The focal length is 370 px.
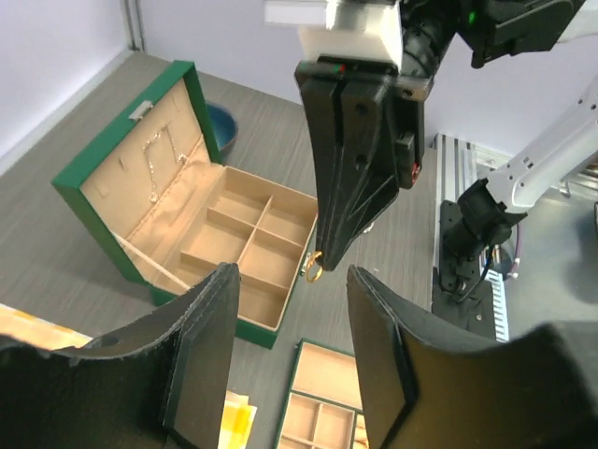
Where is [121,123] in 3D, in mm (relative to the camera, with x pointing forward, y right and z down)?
(371, -181, -104)

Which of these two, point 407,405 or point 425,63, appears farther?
point 425,63

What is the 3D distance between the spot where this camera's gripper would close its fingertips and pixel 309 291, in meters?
0.41

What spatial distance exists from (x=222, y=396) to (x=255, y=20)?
2.520 ft

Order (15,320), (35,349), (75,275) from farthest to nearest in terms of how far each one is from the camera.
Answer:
(75,275) > (15,320) > (35,349)

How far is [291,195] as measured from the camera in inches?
22.92

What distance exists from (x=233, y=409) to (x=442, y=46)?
1.382 ft

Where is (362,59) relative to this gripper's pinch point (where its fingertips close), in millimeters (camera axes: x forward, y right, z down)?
(53, 38, -111)

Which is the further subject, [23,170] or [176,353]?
[23,170]

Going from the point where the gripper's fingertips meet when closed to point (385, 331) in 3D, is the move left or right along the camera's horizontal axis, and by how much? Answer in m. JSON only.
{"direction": "right", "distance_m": 0.024}

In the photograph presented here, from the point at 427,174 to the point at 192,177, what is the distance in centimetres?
47.9

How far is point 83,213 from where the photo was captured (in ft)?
1.15

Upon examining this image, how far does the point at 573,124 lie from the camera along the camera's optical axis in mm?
434

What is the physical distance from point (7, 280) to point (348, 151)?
49.5 centimetres

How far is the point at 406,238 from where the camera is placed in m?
0.65

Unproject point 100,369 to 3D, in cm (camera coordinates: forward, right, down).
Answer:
(4.5, -2.5, 1.8)

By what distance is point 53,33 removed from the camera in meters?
0.62

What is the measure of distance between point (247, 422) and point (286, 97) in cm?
65.5

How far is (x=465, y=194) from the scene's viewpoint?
57.6 cm

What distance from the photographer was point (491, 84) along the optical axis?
729mm

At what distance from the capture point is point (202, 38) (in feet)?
2.58

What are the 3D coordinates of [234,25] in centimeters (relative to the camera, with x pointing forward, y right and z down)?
(74.6, -13.5, -41.1)

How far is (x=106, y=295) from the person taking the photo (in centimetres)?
48.8

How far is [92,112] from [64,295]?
368 mm

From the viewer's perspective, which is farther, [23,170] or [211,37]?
[211,37]

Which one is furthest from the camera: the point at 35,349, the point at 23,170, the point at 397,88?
the point at 23,170

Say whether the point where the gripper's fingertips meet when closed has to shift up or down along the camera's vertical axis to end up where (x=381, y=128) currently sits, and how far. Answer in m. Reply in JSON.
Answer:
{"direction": "up", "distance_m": 0.076}
